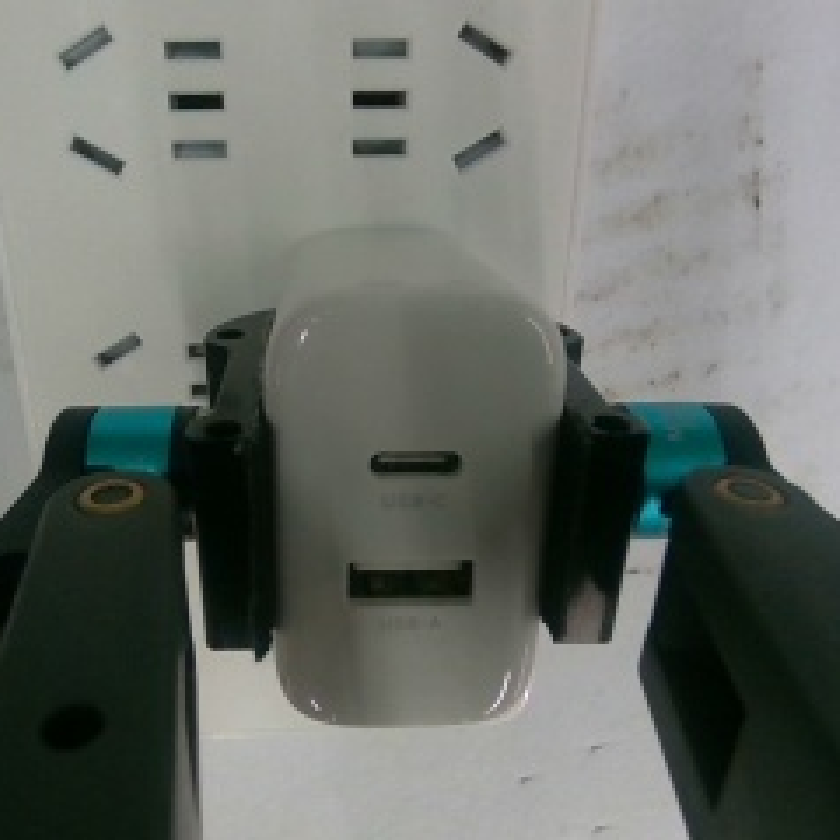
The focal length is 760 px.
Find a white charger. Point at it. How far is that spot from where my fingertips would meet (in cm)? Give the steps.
Where the fingertips would meet: pixel (384, 463), depth ≈ 11.2 cm
White charger: pixel (414, 365), depth ≈ 7.3 cm
Forward = object depth − fingertip depth = 7.3 − 11.2 = -3.9 cm
Right of the fingertips ≈ 0.0 cm
Down from the fingertips ≈ -1.2 cm
Total distance = √(forward² + right² + down²) = √((-3.9)² + 0.0² + (-1.2)²) = 4.1 cm
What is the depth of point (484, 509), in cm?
7.5
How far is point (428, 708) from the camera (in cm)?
8.1
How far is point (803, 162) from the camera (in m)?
0.140
